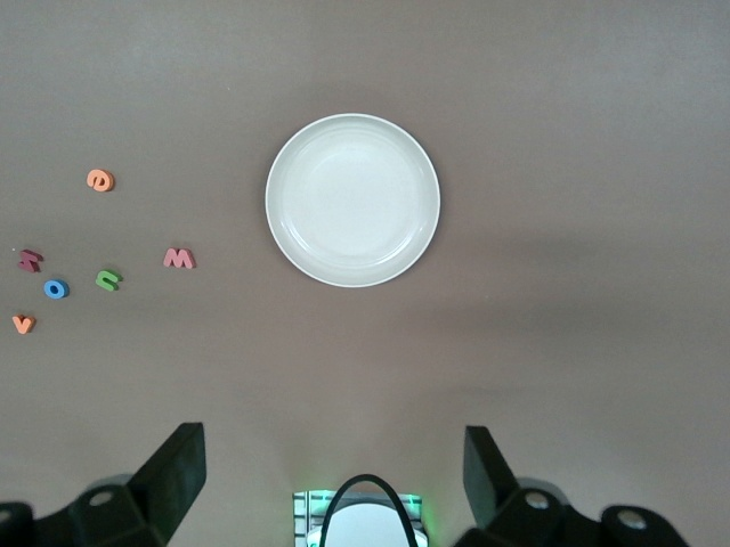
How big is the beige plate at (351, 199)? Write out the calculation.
Physical size ≈ 19.9 cm
Edge pixels: (265, 201), (440, 201)
Size in pixels = 440 - 265 = 175 px
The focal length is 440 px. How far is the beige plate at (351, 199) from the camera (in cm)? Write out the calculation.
Depth = focal length * physical size / size in pixels = 440 * 19.9 / 175 = 50.0 cm
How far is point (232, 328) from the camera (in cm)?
58.2
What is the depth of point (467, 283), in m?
0.56
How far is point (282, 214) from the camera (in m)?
0.52
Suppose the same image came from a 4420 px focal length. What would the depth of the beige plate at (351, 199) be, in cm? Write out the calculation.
Depth = focal length * physical size / size in pixels = 4420 * 19.9 / 175 = 502.6 cm
